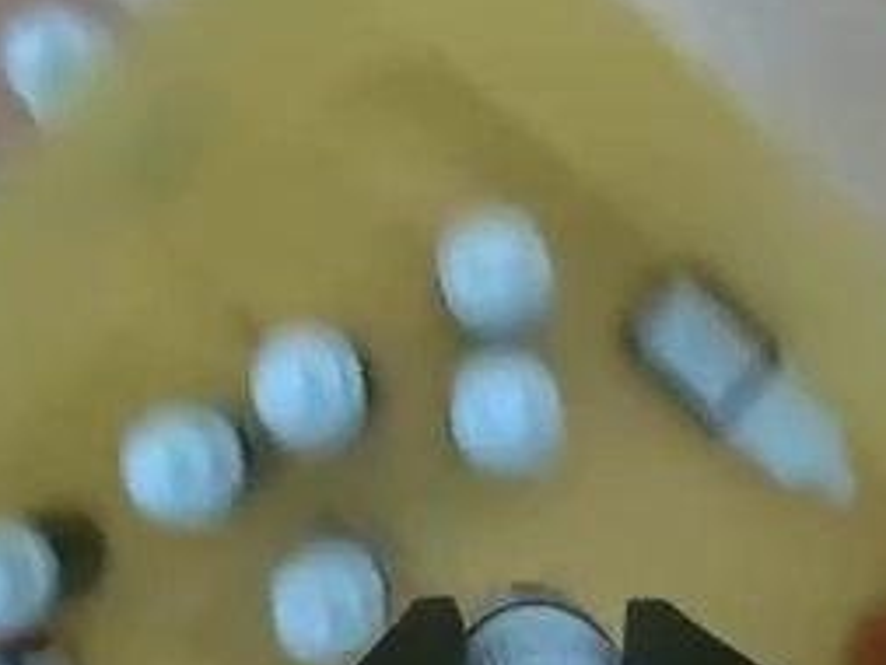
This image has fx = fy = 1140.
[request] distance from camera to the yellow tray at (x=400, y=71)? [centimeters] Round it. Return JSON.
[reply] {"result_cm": 21}
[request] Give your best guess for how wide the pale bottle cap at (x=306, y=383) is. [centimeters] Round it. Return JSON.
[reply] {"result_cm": 2}
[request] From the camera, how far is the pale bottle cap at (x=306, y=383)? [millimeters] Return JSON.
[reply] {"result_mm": 172}
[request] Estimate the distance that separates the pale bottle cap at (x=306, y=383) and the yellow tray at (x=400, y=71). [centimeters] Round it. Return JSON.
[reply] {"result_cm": 7}
